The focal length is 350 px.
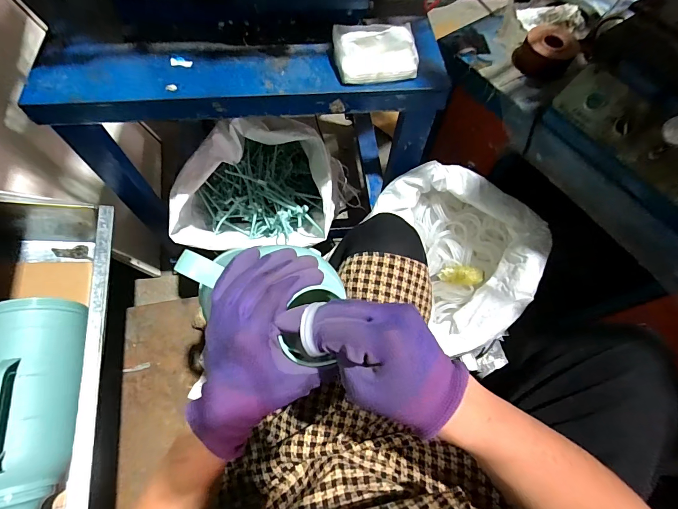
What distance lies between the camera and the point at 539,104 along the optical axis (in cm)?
62.6

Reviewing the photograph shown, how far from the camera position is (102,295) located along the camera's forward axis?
0.669m

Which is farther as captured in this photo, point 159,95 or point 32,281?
point 32,281

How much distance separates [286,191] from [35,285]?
60.5 centimetres

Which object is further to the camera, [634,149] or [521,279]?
[521,279]

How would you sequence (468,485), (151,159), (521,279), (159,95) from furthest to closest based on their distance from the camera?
1. (151,159)
2. (521,279)
3. (159,95)
4. (468,485)

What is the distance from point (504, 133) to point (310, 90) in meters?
0.399

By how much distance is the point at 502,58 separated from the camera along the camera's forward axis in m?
0.691

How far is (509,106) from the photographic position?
65.4 centimetres

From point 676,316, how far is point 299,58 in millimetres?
772

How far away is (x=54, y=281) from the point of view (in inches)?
31.95

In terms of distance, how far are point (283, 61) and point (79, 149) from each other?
1.274ft

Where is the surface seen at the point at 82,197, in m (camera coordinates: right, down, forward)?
(-0.665, -0.148, 0.901)

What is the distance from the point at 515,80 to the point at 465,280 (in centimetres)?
43.2

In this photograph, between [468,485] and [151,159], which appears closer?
[468,485]

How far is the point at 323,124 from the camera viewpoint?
1379mm

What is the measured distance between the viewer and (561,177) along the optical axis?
25.99 inches

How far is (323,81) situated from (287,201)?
35.5 centimetres

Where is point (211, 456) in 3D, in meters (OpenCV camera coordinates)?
(-0.104, 0.164, 0.283)

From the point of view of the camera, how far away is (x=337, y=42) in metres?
0.540

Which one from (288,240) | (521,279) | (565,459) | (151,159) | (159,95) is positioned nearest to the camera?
(565,459)

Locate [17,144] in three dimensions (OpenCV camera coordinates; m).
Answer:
(-0.696, -0.237, 0.754)

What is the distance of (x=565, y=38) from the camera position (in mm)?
654
